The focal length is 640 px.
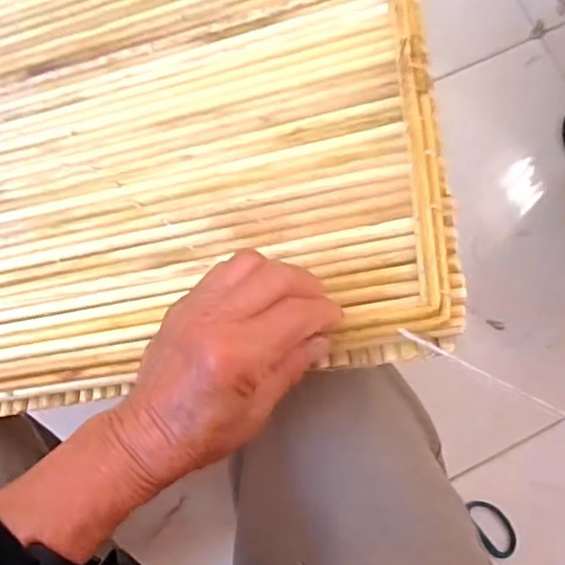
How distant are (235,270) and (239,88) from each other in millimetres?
161

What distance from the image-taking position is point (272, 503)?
0.38 m

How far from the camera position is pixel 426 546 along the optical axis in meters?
0.36

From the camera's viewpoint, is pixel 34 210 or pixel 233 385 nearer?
pixel 233 385

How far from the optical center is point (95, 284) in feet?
1.28

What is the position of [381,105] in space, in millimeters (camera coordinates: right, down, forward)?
(57, -98, 393)

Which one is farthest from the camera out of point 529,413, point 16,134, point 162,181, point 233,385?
point 529,413

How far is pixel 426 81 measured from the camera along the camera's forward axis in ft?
1.26

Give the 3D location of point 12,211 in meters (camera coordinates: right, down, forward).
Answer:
(-0.182, -0.044, 0.437)

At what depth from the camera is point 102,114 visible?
44.8 centimetres

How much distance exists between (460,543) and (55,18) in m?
0.46

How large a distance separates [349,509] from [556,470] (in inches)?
20.87

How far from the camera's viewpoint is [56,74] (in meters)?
0.47

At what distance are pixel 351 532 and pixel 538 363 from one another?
54.9cm

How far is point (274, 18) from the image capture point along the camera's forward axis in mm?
443

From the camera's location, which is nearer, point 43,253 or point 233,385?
point 233,385

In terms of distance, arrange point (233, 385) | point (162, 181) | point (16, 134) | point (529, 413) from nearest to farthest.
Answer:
point (233, 385), point (162, 181), point (16, 134), point (529, 413)

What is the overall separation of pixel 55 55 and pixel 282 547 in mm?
376

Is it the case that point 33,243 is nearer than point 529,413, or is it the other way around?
point 33,243

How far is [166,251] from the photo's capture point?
389 millimetres

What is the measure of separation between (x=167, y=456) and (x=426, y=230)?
17.7cm

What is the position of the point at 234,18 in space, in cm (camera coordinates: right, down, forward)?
(-3.2, -16.6, 45.2)

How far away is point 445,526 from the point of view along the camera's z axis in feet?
1.23
